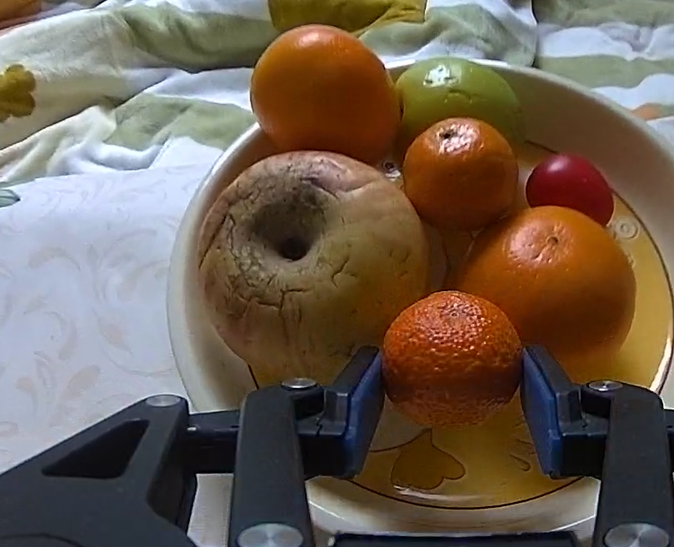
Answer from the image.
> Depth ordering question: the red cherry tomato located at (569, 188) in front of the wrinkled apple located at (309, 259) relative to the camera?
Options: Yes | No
No
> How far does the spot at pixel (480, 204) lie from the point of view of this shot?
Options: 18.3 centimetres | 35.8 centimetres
18.3 centimetres
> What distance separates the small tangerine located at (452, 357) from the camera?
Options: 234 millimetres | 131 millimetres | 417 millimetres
131 millimetres
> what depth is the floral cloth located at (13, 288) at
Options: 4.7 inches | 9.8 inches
9.8 inches
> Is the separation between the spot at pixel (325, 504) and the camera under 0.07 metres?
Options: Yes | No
No
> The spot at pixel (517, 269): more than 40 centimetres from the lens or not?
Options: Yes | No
No
